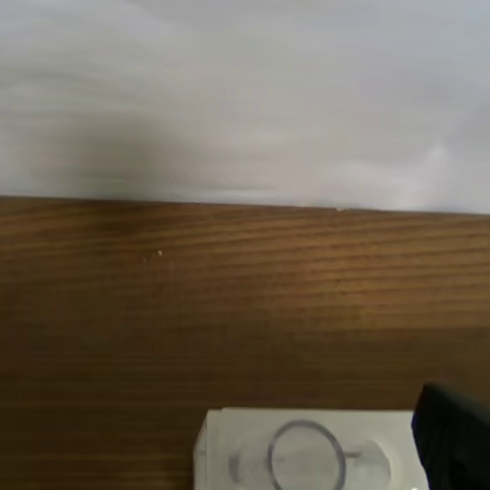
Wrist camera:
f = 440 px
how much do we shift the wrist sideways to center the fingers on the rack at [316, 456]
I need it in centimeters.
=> right 3.4 centimeters
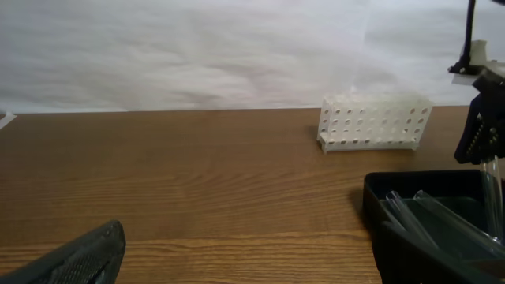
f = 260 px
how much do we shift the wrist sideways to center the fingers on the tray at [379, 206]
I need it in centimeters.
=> right 14.5 centimeters
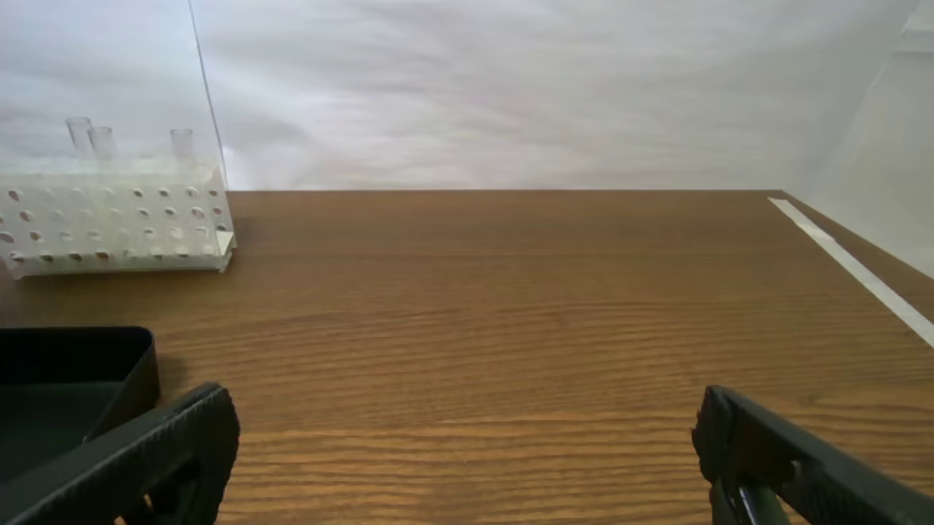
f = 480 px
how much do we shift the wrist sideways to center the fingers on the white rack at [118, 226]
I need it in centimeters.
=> left 30.3 centimeters
